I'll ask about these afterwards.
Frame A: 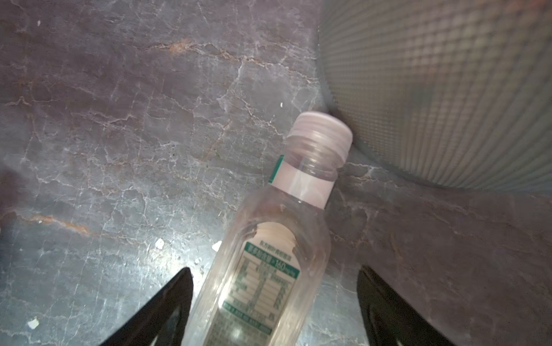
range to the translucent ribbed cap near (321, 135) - 118 mm
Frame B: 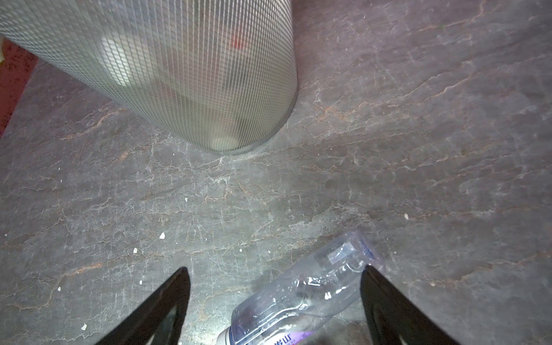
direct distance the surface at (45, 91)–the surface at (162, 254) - 525 mm
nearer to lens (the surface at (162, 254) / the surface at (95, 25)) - The surface at (95, 25)
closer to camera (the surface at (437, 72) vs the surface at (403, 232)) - The surface at (403, 232)
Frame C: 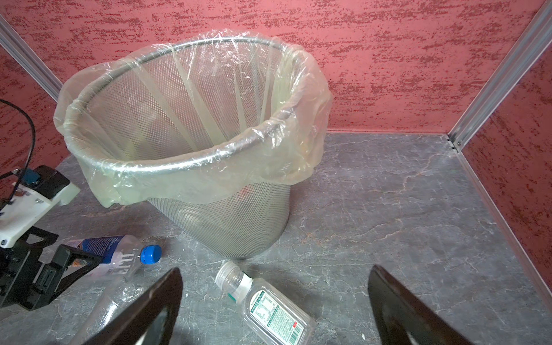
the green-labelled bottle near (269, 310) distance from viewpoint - 269 mm
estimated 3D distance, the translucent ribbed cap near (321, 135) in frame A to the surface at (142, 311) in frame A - 112 mm
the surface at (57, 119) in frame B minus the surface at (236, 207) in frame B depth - 156 mm
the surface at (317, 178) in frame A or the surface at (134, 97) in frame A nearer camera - The surface at (317, 178) in frame A
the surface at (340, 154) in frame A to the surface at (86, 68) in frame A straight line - 236 mm
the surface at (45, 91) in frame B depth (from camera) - 470 mm
